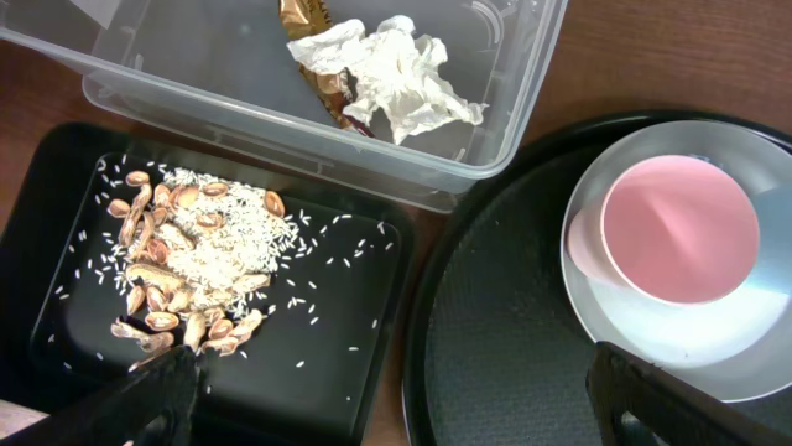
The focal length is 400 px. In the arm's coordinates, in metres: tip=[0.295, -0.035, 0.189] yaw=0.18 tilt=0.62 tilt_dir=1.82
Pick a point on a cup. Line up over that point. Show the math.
Cup: at (663, 239)
Spot straight below the gripper: (406, 318)
Gap right in the image ≈ 0.159 m
Gap up in the image ≈ 0.050 m
Image right, in the arm's axes = (cos(yaw), sin(yaw)) = (cos(0.18), sin(0.18)) = (0.984, 0.179)
Image up, in the arm's axes = (-sin(yaw), cos(yaw)) = (-0.179, 0.984)
Move = gap right * image right + gap up * image up = 0.159 * (0.984, 0.179) + 0.050 * (-0.179, 0.984) = (0.148, 0.078) m
Goal = tip + move = (0.295, -0.035) + (0.148, 0.078) = (0.443, 0.043) m
Distance to move = sqrt(0.148^2 + 0.078^2) = 0.167 m
Lined up before moving (within 0.02 m)? 0.167 >= 0.02, so no
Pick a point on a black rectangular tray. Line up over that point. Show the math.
Black rectangular tray: at (276, 403)
Spot straight below the gripper: (406, 318)
Gap right in the image ≈ -0.091 m
Gap up in the image ≈ -0.062 m
Image right, in the arm's axes = (cos(yaw), sin(yaw)) = (cos(0.18), sin(0.18)) = (0.984, 0.179)
Image up, in the arm's axes = (-sin(yaw), cos(yaw)) = (-0.179, 0.984)
Move = gap right * image right + gap up * image up = -0.091 * (0.984, 0.179) + (-0.062) * (-0.179, 0.984) = (-0.078, -0.077) m
Goal = tip + move = (0.295, -0.035) + (-0.078, -0.077) = (0.217, -0.112) m
Distance to move = sqrt((-0.078)^2 + (-0.077)^2) = 0.110 m
Lined up before moving (within 0.02 m)? 0.110 >= 0.02, so no
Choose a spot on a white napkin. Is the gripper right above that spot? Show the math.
White napkin: at (391, 62)
Spot straight below the gripper: (406, 318)
Gap right in the image ≈ -0.011 m
Gap up in the image ≈ 0.169 m
Image right, in the arm's axes = (cos(yaw), sin(yaw)) = (cos(0.18), sin(0.18)) = (0.984, 0.179)
Image up, in the arm's axes = (-sin(yaw), cos(yaw)) = (-0.179, 0.984)
Move = gap right * image right + gap up * image up = -0.011 * (0.984, 0.179) + 0.169 * (-0.179, 0.984) = (-0.041, 0.164) m
Goal = tip + move = (0.295, -0.035) + (-0.041, 0.164) = (0.254, 0.129) m
Distance to move = sqrt((-0.041)^2 + 0.164^2) = 0.169 m
Lined up (within 0.02 m)? 0.169 >= 0.02, so no
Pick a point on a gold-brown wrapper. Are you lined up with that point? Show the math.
Gold-brown wrapper: at (298, 20)
Spot straight below the gripper: (406, 318)
Gap right in the image ≈ -0.082 m
Gap up in the image ≈ 0.217 m
Image right, in the arm's axes = (cos(yaw), sin(yaw)) = (cos(0.18), sin(0.18)) = (0.984, 0.179)
Image up, in the arm's axes = (-sin(yaw), cos(yaw)) = (-0.179, 0.984)
Move = gap right * image right + gap up * image up = -0.082 * (0.984, 0.179) + 0.217 * (-0.179, 0.984) = (-0.120, 0.199) m
Goal = tip + move = (0.295, -0.035) + (-0.120, 0.199) = (0.175, 0.164) m
Distance to move = sqrt((-0.120)^2 + 0.199^2) = 0.232 m
Lined up (within 0.02 m)? 0.232 >= 0.02, so no
